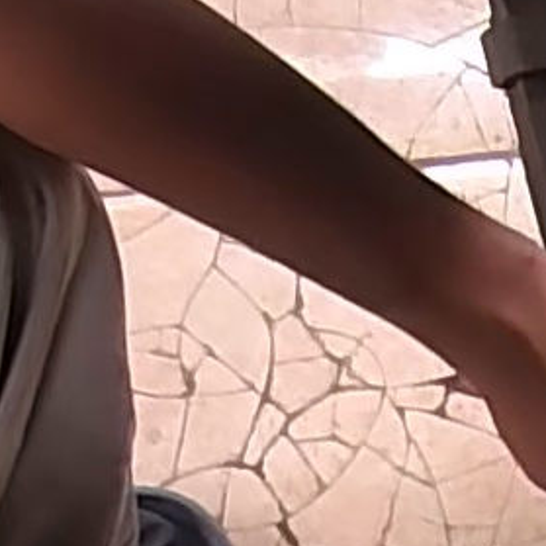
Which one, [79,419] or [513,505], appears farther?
[513,505]

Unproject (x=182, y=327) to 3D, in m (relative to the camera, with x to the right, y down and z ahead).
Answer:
(-0.059, 0.035, 0.787)

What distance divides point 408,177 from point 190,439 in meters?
0.40

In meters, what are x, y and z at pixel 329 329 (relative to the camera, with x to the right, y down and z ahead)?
(0.038, 0.037, 0.788)

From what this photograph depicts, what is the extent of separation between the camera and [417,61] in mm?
904

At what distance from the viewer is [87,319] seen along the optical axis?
425mm

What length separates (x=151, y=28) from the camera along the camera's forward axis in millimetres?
333

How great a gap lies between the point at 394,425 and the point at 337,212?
410 millimetres

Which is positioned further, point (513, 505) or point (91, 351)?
point (513, 505)

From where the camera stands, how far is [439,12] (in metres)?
0.90

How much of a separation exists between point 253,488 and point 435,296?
0.38 meters

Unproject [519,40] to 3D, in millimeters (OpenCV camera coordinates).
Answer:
(110, -104, 511)

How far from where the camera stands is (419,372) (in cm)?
77.4

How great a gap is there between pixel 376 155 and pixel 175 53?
3.09 inches

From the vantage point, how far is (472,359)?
15.94 inches

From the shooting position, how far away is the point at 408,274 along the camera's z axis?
38.5 centimetres

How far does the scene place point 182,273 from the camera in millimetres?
812

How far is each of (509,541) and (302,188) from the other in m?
0.43

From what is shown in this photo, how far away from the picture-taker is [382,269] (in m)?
0.38

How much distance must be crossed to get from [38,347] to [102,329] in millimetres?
57
